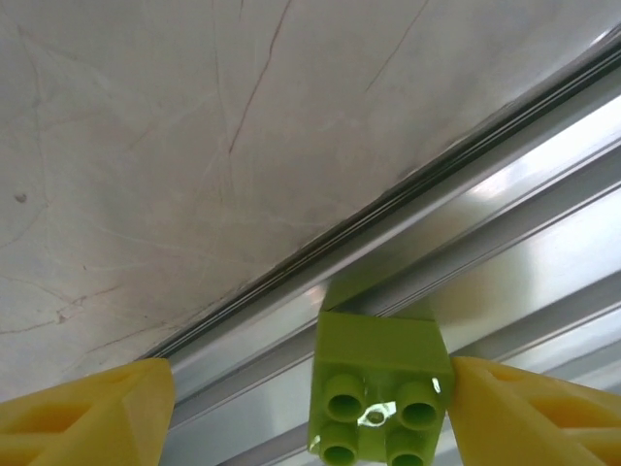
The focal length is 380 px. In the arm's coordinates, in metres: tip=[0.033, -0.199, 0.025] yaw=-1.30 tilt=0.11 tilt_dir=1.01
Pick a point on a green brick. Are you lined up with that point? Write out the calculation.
Green brick: pixel (378, 388)
Spot straight below the gripper: (308, 378)
Offset right in the image ≈ 0.017 m
Offset up in the image ≈ 0.002 m
Image right, in the arm's axes = (cos(yaw), sin(yaw)) = (cos(-1.30), sin(-1.30)) = (0.267, -0.964)
Image up, in the arm's axes = (-sin(yaw), cos(yaw)) = (0.964, 0.267)
Move = offset right × image right + offset up × image up = 0.017 × (0.267, -0.964) + 0.002 × (0.964, 0.267) = (0.006, -0.016) m
Goal = tip + move = (0.033, -0.199) + (0.006, -0.016) = (0.039, -0.215) m
Length of the move = √(0.006² + (-0.016)²) = 0.017 m
Lined up (within 0.02 m)? 0.017 < 0.02, so yes
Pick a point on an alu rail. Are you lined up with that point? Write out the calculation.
Alu rail: pixel (543, 252)
Spot straight below the gripper: (308, 378)
Offset right in the image ≈ 0.055 m
Offset up in the image ≈ 0.029 m
Image right, in the arm's axes = (cos(yaw), sin(yaw)) = (cos(-1.30), sin(-1.30)) = (0.267, -0.964)
Image up, in the arm's axes = (-sin(yaw), cos(yaw)) = (0.964, 0.267)
Move = offset right × image right + offset up × image up = 0.055 × (0.267, -0.964) + 0.029 × (0.964, 0.267) = (0.043, -0.045) m
Goal = tip + move = (0.033, -0.199) + (0.043, -0.045) = (0.076, -0.244) m
Length of the move = √(0.043² + (-0.045)²) = 0.062 m
Lined up (within 0.02 m)? 0.062 ≥ 0.02, so no
